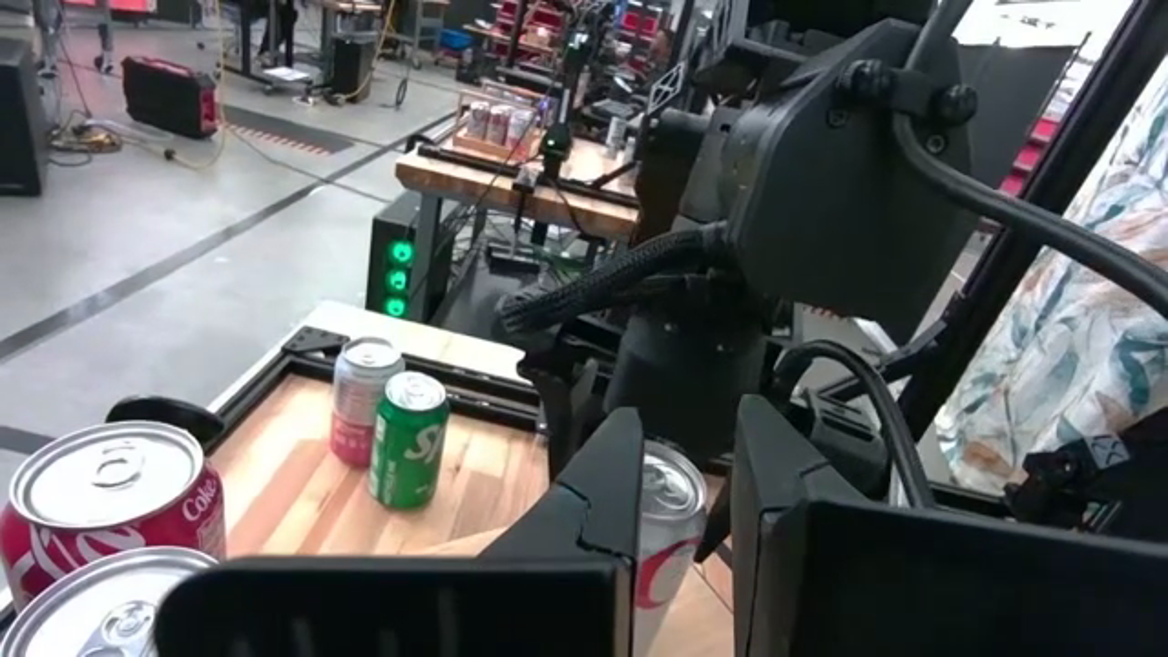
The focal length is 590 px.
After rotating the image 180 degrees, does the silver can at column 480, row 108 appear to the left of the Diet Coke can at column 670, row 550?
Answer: no
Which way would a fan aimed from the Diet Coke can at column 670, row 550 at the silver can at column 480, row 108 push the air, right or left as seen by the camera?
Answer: left
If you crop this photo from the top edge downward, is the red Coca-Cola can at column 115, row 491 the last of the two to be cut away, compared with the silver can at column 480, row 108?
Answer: yes
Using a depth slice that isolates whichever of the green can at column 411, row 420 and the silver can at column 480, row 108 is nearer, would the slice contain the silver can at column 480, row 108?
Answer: no
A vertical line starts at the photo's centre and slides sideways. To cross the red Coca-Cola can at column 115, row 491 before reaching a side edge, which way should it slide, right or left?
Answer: left
